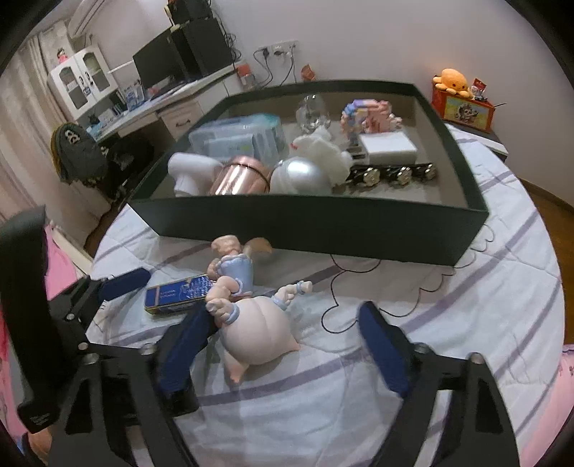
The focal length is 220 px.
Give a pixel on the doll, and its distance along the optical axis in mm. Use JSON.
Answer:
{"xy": [251, 316], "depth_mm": 103}

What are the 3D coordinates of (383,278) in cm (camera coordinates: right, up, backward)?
(6.5, -2.1, -13.2)

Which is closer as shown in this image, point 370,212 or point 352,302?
point 370,212

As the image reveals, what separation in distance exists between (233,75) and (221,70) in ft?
0.33

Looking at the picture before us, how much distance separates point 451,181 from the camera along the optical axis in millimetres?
125

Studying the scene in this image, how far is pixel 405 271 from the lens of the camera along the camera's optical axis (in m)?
0.13

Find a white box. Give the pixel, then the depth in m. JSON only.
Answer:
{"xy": [387, 147], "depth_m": 0.167}

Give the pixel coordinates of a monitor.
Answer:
(161, 68)

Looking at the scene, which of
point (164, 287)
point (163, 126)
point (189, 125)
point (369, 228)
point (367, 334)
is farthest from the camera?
point (163, 126)

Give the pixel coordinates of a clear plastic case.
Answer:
[237,138]

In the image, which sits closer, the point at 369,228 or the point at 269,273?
the point at 369,228

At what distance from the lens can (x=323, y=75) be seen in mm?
976

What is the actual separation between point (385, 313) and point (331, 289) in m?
0.04

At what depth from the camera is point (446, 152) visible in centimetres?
13.0

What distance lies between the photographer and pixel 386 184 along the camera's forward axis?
0.17 meters

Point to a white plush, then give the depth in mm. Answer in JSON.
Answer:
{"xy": [323, 149], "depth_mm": 149}

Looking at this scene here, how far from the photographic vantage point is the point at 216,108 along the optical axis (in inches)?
10.54

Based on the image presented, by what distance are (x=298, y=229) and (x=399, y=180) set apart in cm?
10.7

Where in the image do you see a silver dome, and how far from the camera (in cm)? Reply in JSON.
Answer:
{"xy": [300, 178], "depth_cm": 14.2}

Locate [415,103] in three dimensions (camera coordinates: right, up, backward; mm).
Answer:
(167, 180, -198)

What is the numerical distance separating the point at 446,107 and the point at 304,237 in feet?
3.73

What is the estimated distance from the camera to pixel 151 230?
0.715 ft

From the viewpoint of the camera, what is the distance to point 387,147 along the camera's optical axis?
16.7cm
